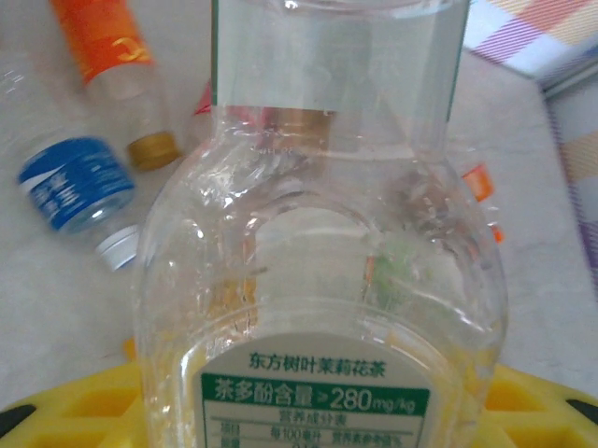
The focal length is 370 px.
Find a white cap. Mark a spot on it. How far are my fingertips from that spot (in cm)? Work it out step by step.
Where the fingertips would meet: pixel (296, 363), depth ≈ 9.3 cm
White cap: pixel (117, 249), depth ≈ 25.6 cm
Forward = object depth - fingertip depth = 25.6 - 9.3 = 16.3 cm
Right of the fingertips ≈ -12.4 cm
Down from the fingertips ≈ -1.8 cm
Distance = √(forward² + right² + down²) = √(16.3² + (-12.4)² + (-1.8)²) = 20.6 cm
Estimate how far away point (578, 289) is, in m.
0.610
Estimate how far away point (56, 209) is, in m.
0.238
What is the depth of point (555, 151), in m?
0.705
